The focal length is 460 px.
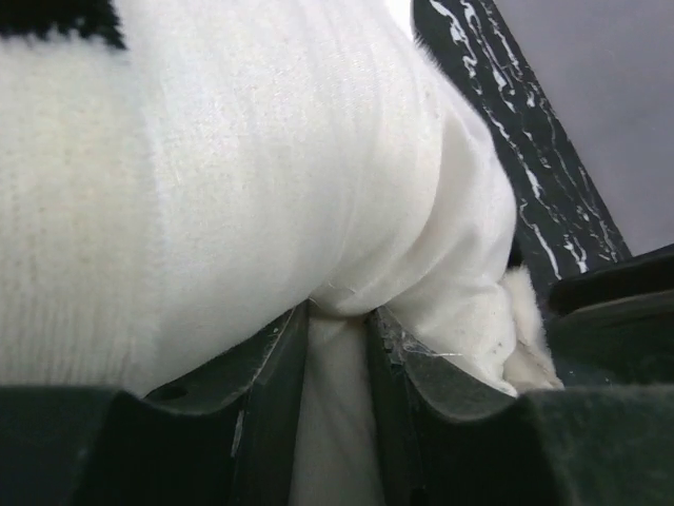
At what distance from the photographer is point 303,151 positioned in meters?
0.09

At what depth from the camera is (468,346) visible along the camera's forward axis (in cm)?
13.1

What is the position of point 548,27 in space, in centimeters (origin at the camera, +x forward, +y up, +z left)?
(49.1, 24.4, -23.0)

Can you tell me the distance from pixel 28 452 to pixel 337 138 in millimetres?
83

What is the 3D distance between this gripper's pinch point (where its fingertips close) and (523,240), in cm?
28.9

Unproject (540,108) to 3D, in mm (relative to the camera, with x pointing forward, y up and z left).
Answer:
(474, 151, -213)

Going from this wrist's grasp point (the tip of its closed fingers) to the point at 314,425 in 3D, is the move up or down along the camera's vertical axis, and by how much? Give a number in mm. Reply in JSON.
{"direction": "down", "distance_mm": 23}

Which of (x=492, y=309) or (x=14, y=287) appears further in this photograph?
(x=492, y=309)

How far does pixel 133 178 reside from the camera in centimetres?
6.6

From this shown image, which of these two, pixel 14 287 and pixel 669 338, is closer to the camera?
pixel 14 287

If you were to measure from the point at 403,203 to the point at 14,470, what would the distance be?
100 mm

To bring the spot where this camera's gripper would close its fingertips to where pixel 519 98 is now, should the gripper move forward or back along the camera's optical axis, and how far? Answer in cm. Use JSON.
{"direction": "forward", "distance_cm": 30.5}

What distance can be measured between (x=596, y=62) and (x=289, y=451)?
0.52 metres

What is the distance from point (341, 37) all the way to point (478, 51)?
0.39 m

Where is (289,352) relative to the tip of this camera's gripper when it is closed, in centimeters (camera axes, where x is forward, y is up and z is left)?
(-4.5, -0.4, 0.9)

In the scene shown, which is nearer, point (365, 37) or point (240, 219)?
point (240, 219)

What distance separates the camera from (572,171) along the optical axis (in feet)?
1.55

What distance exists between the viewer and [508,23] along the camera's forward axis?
50.1 cm

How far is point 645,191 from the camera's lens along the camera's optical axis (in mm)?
491

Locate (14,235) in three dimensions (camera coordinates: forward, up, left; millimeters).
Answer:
(59, 2, 42)

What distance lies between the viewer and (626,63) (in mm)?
455

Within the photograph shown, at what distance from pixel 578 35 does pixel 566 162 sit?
0.447 feet

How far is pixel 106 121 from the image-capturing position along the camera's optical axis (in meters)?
0.06

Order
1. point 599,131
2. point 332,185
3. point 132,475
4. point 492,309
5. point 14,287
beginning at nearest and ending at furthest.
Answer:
point 132,475 → point 14,287 → point 332,185 → point 492,309 → point 599,131

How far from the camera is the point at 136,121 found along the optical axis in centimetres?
6.6

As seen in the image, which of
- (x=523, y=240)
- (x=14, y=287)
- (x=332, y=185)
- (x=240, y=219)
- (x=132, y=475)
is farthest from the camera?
(x=523, y=240)
